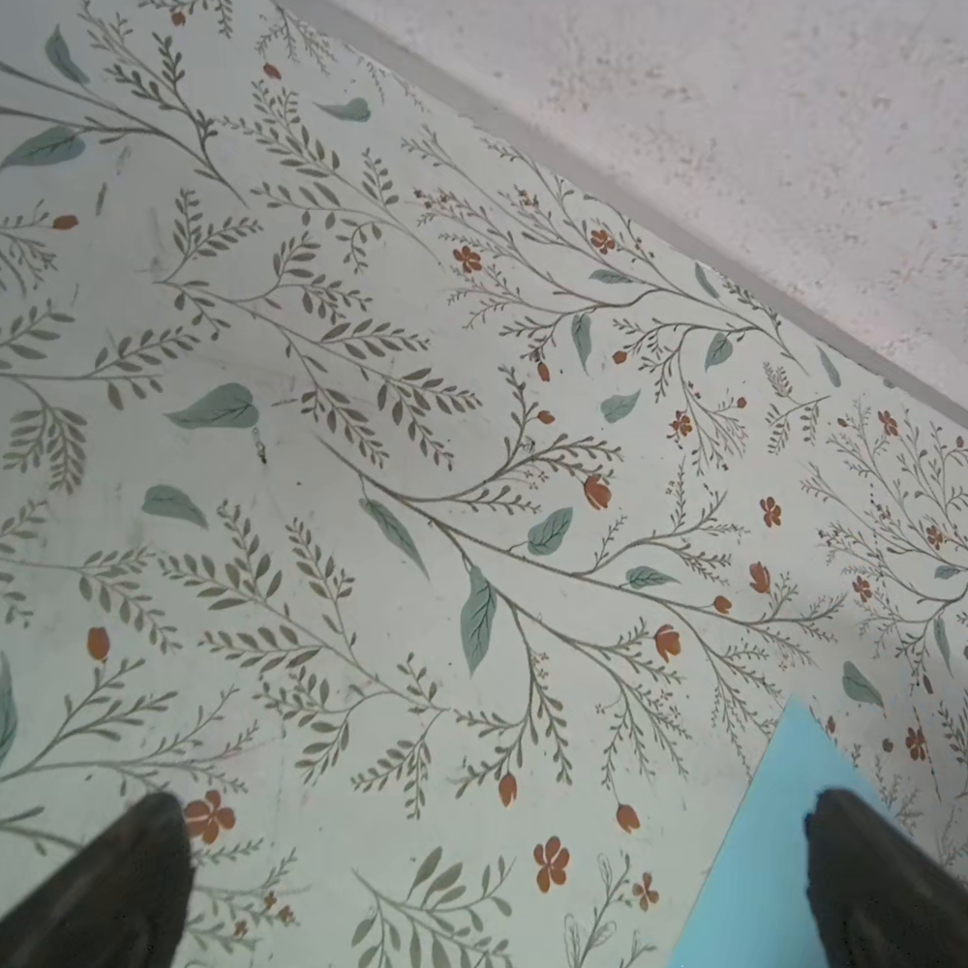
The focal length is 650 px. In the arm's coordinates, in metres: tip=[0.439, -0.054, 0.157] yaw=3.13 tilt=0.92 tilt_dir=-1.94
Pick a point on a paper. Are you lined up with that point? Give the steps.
Paper: pixel (746, 887)
Spot straight below the gripper: (308, 778)
Gap right in the picture ≈ 0.194 m
Gap up in the picture ≈ -0.047 m
Picture right, in the arm's axes = (cos(yaw), sin(yaw)) = (cos(3.13), sin(3.13)) = (-1.000, 0.012)
Picture up, in the arm's axes = (-sin(yaw), cos(yaw)) = (-0.012, -1.000)
Move = gap right * picture right + gap up * picture up = 0.194 * (-1.000, 0.012) + (-0.047) * (-0.012, -1.000) = (-0.193, 0.049) m
New position = tip + move = (0.439, -0.054) + (-0.193, 0.049) = (0.246, -0.005) m
Length of the move = sqrt((-0.193)^2 + 0.049^2) = 0.199 m
Lined up (within 0.02 m)? 0.199 >= 0.02, so no
